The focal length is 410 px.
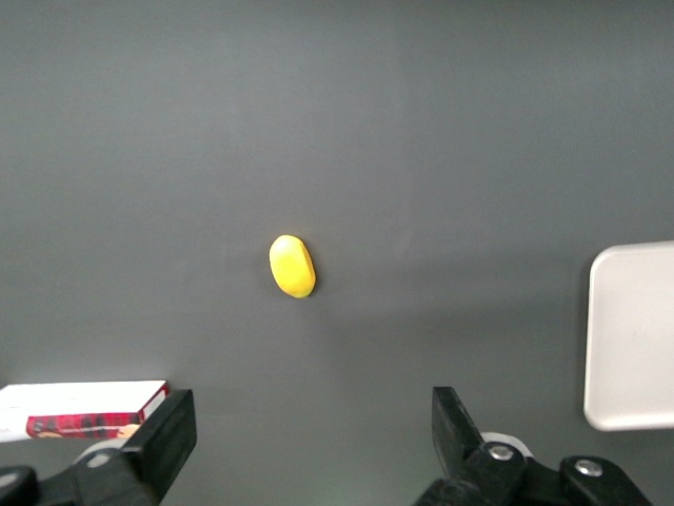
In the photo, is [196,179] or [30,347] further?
[30,347]

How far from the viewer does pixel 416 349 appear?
57.8cm

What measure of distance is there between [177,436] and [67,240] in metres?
0.539

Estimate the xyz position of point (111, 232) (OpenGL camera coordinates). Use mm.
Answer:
(-313, 36, -555)

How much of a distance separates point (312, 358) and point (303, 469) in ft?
0.606

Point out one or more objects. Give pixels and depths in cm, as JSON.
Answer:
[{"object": "red cookie box", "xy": [91, 413], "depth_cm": 52.5}, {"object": "lemon", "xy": [291, 265], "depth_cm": 51.3}]

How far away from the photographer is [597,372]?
22.85 inches

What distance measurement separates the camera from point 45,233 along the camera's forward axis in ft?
1.829

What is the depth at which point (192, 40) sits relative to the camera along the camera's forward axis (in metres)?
0.500

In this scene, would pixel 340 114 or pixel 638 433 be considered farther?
pixel 638 433

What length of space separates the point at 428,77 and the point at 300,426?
0.513m

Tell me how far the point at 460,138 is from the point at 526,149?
8.4cm

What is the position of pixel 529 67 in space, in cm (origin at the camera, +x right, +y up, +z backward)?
(23.1, 23.2, -49.5)

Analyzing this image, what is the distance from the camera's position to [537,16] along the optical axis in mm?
483

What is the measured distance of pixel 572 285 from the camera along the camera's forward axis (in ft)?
1.823

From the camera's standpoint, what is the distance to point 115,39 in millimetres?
502

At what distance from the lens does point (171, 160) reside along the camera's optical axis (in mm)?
531
